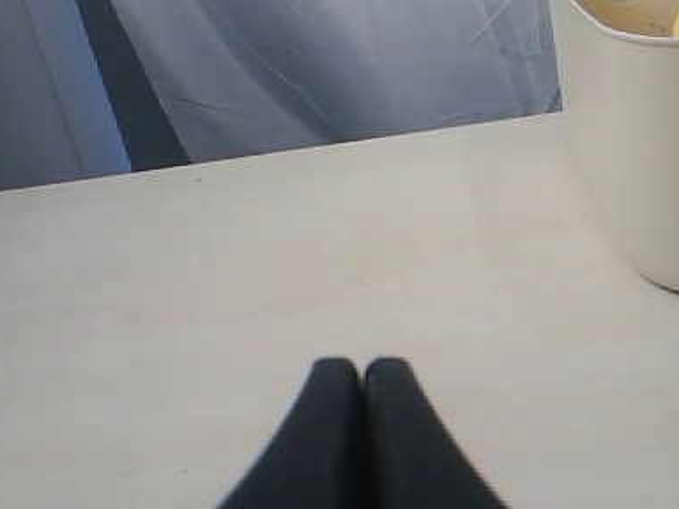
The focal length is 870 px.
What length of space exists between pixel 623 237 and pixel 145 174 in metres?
0.403

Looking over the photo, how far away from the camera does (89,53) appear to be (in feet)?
3.358

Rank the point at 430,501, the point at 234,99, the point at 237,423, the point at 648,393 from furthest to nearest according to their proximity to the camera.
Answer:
the point at 234,99 > the point at 237,423 > the point at 648,393 > the point at 430,501

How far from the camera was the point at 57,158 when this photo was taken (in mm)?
1131

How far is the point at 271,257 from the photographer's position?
0.563 meters

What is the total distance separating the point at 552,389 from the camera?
1.351ft

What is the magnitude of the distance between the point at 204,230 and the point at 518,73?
14.84 inches

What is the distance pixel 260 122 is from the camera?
99.9 cm

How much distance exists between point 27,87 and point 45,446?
738mm

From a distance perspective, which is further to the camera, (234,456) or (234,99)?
(234,99)

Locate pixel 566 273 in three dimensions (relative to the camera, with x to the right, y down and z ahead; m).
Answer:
(0.127, 0.010, 0.488)

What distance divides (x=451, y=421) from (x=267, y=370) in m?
0.108

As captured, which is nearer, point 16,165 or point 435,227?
point 435,227

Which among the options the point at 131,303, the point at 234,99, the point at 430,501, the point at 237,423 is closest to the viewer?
the point at 430,501

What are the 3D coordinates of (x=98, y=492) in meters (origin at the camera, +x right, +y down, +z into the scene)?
(-0.110, 0.108, 0.412)

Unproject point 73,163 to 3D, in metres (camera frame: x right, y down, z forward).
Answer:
(-0.345, -0.119, 1.133)

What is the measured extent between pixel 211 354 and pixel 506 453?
17.8cm

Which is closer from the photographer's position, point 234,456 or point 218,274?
point 234,456

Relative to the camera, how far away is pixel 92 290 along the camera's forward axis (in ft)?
1.862

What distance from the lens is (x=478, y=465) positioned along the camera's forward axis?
1.254 feet

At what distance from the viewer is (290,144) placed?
1003 millimetres

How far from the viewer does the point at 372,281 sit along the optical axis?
1.698 ft

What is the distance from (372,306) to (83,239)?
0.819ft
